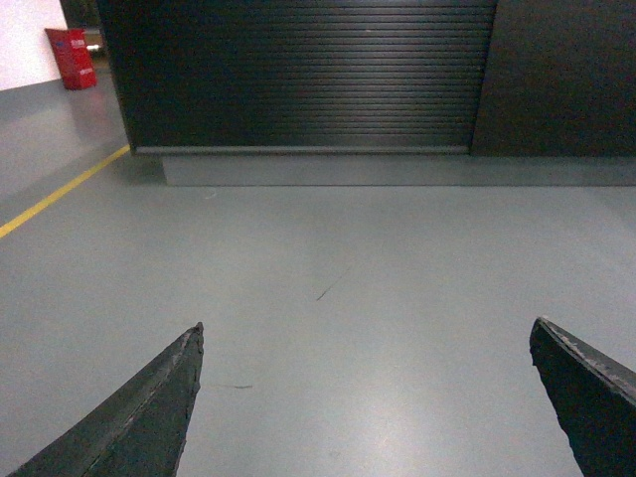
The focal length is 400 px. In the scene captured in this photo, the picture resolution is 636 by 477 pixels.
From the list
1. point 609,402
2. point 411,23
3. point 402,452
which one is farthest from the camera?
point 411,23

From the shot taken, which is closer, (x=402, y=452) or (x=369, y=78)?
(x=402, y=452)

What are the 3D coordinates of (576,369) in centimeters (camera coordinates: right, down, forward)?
(5.1, 2.5, 8.0)

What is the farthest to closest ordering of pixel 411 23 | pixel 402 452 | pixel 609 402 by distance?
pixel 411 23 → pixel 402 452 → pixel 609 402

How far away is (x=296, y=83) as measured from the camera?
1.47 meters

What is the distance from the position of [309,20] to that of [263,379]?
1182 millimetres

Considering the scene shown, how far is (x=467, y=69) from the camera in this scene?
1423 millimetres

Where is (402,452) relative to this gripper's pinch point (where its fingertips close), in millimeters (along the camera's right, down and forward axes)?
(126, 335, 585)

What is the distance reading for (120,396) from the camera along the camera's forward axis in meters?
0.08

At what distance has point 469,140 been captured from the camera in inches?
61.06

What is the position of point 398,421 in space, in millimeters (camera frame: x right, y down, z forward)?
(136, 325, 734)

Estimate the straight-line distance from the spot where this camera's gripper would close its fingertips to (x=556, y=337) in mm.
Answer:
45

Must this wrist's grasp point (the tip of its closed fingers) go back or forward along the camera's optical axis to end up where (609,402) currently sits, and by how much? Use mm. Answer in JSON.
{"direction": "back", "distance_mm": 28}

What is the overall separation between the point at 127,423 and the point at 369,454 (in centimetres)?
70.7

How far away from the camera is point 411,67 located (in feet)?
4.68

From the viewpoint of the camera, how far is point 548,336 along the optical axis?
8.9 centimetres

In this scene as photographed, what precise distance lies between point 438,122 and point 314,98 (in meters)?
0.48

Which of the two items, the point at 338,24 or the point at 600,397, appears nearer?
the point at 600,397

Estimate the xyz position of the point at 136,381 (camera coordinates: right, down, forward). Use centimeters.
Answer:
(-3.8, 2.7, 8.0)

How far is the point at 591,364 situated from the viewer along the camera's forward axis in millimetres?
80

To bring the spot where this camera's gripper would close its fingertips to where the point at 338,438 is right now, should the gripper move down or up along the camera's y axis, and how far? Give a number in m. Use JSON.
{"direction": "down", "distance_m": 0.322}

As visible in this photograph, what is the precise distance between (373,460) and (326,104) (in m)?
1.23

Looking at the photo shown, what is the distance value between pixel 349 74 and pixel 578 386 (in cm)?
151.3

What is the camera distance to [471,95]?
1470mm

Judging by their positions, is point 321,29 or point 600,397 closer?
point 600,397

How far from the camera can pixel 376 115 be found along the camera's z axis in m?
1.52

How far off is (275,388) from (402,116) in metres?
1.13
